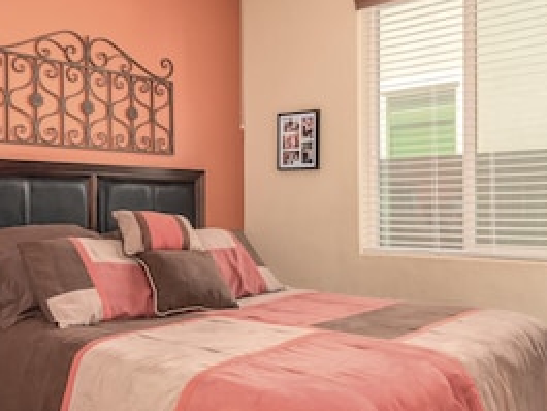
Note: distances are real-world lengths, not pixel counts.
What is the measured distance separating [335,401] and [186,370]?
0.47m

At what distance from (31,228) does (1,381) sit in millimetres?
791

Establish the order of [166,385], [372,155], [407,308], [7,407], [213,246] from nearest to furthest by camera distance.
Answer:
[166,385] → [7,407] → [407,308] → [213,246] → [372,155]

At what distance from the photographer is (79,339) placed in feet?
6.86

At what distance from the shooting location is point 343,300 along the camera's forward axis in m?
2.92

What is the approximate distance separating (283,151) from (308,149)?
206 millimetres

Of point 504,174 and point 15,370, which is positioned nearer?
point 15,370

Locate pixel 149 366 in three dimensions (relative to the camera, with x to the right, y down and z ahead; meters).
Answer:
(-0.36, 0.47, 1.77)

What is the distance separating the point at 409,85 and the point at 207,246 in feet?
5.08

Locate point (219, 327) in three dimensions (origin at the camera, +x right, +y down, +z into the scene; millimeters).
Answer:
(-205, 456, 2288)

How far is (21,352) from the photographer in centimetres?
220

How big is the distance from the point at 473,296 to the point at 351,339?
149 centimetres

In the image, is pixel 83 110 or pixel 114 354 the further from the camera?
pixel 83 110

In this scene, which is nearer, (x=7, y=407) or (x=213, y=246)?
(x=7, y=407)

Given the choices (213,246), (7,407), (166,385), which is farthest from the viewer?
(213,246)

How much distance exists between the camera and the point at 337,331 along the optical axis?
221 centimetres

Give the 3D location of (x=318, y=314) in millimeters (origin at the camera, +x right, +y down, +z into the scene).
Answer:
(184, 457, 2569)

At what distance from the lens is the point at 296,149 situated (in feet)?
13.3

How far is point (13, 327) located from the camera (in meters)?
2.34

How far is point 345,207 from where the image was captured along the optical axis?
3.84 metres

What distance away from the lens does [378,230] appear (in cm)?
379

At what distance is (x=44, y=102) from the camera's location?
319 cm

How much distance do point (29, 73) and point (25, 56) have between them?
8 centimetres
